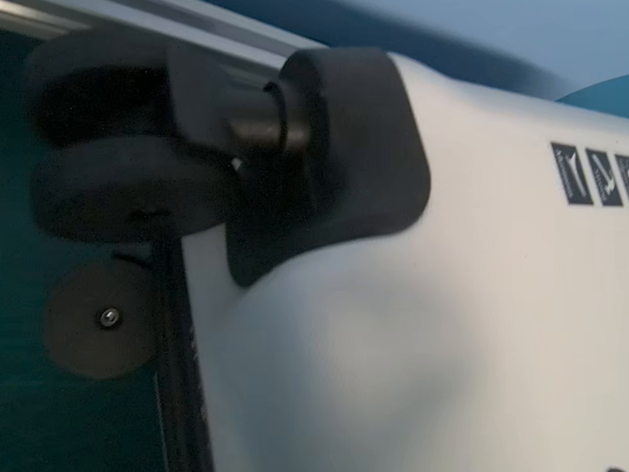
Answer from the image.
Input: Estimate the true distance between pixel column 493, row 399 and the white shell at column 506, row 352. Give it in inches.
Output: 0.6 inches
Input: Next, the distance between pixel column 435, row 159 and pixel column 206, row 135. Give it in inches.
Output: 2.9 inches
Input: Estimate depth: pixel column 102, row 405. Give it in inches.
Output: 10.7 inches
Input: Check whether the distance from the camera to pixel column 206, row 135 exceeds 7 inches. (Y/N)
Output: N
